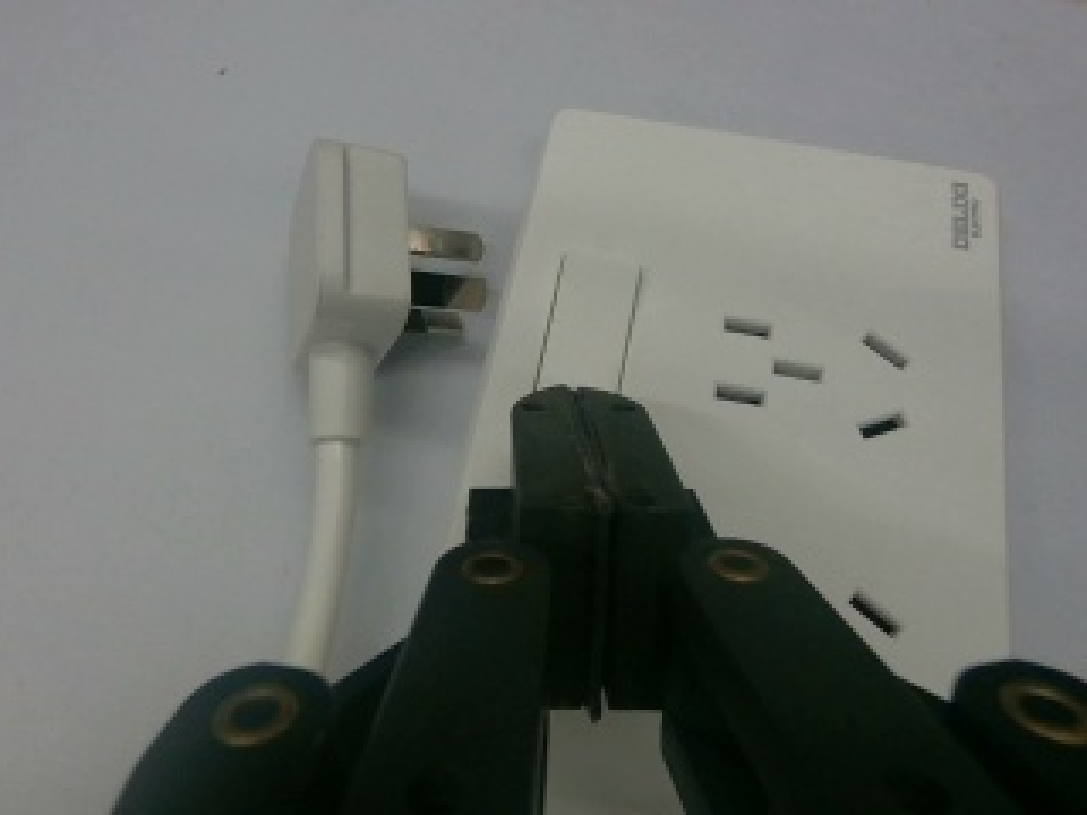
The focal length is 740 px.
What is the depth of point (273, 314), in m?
0.160
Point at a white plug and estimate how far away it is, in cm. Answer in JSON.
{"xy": [361, 300], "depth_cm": 12.3}
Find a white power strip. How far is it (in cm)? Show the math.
Position in the image: (755, 280)
Endpoints: (497, 334), (999, 442)
Span in pixels = √((999 - 497)² + (442 - 334)²) = 513 px
True span ≈ 8.4 cm
Distance from the camera = focal length · true span / span in pixels = 740 · 8.4 / 513 = 12.1 cm
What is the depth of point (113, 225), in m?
0.170
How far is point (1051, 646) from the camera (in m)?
0.130
